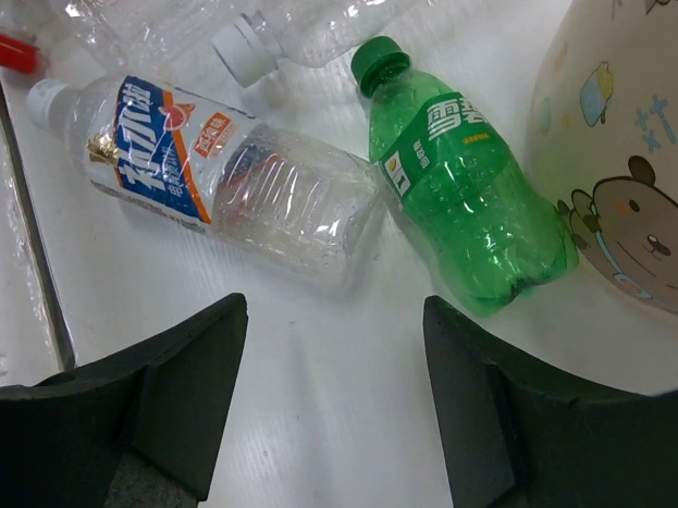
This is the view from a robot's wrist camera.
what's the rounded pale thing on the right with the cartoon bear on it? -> It looks like a container, maybe a bin or bucket, with cartoon drawings on its side.
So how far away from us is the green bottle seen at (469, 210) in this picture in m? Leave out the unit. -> 0.190
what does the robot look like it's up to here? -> It seems to be picking up or sorting empty plastic bottles.
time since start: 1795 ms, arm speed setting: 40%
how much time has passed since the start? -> 1795 ms have passed since the start.
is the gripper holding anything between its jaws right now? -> no, the jaws are empty
